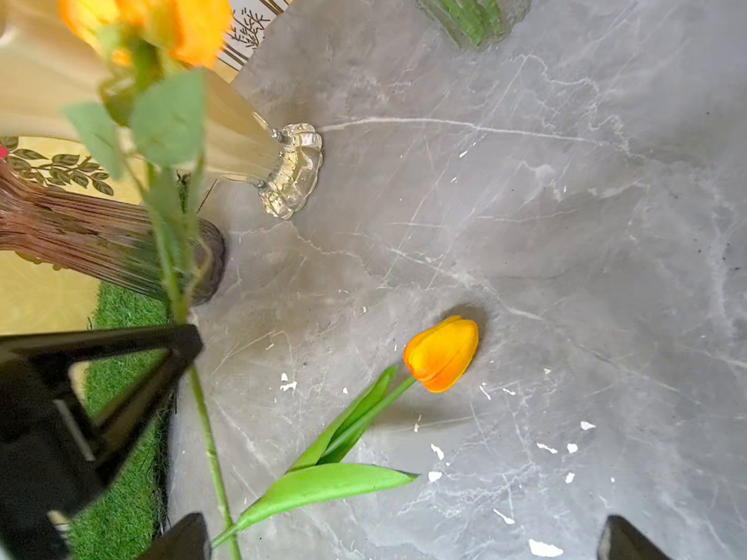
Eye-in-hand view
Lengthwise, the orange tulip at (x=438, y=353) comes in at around 5 centimetres.
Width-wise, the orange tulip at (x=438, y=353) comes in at 3 centimetres.
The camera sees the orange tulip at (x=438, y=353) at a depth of 23 centimetres.
